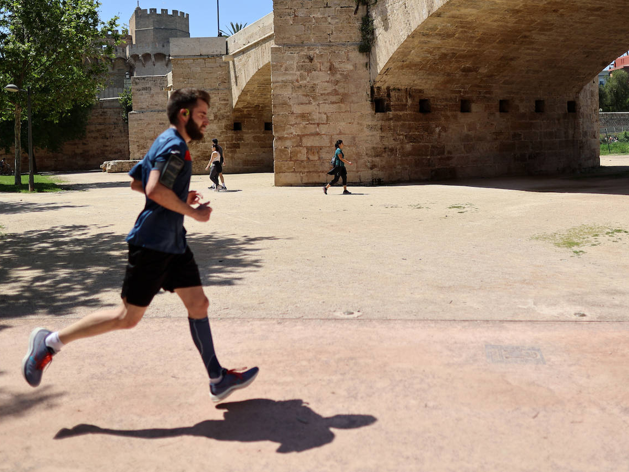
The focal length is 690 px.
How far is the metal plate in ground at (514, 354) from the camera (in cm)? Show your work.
Endpoints: (485, 353), (543, 356)
Physical size ≈ 33.9 cm
Size in pixels = √((543 - 485)² + (356 - 353)²) = 58 px
Distance from the camera = focal length · physical size / size in pixels = 690 · 33.9 / 58 = 403.3 cm
